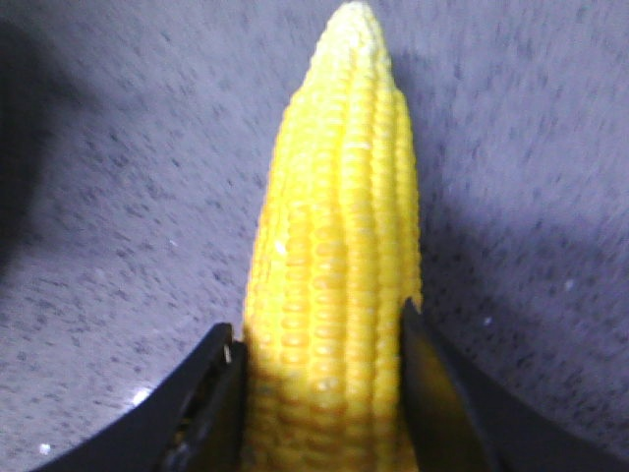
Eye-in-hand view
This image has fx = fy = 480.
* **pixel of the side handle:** Not in this picture
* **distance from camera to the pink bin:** No pink bin in view
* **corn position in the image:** (339,276)
